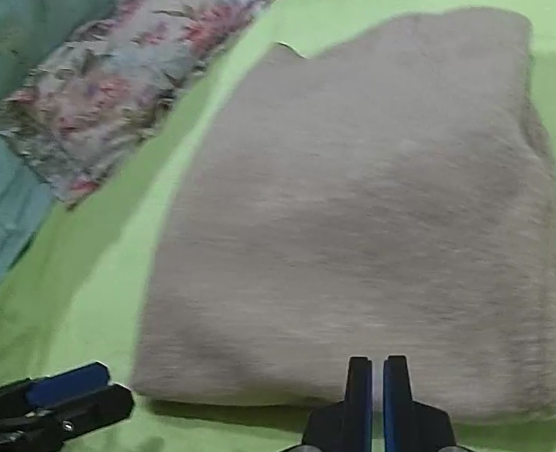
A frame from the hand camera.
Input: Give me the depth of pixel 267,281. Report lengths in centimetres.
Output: 21.7 cm
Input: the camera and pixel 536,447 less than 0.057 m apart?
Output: no
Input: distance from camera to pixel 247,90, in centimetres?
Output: 33.8 cm
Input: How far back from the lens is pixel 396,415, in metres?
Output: 0.084 m
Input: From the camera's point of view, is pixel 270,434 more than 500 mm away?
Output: no
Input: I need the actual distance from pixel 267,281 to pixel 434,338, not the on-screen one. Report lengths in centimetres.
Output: 8.8 cm
